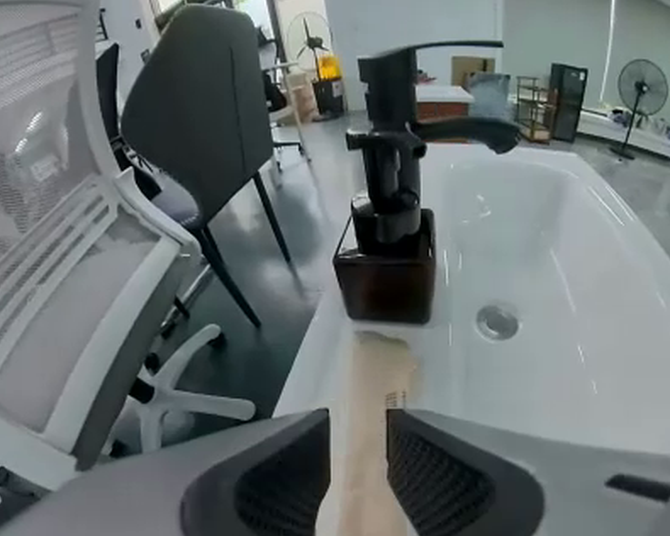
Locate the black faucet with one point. (396, 136)
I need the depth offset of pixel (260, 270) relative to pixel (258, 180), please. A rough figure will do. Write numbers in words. Twenty-three centimetres
